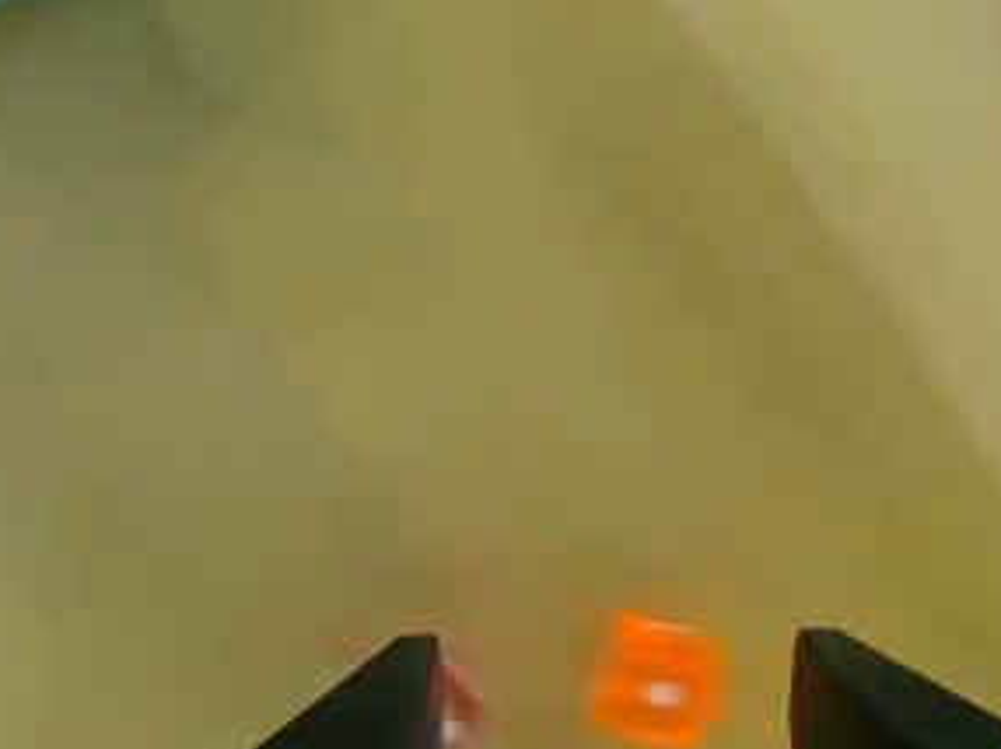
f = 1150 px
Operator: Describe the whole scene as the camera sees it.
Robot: A blurry, yellowish-brown surface fills most of the view, with a paler area at the upper right. Two dark gripper tips reach in from the bottom edge, and a small bright orange block-like object with a pale spot lies between them. A bit of something reddish shows beside the left tip.
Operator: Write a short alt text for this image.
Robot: Blurry wrist-camera view of a small orange object between two dark gripper tips.
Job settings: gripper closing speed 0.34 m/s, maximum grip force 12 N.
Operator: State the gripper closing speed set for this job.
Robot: The gripper closing speed is set to 0.34 m/s.
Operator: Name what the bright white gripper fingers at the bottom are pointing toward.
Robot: The fingers are dark, not white; an orange object is between them.
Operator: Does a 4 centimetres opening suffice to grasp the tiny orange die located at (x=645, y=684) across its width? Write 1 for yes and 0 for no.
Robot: 1
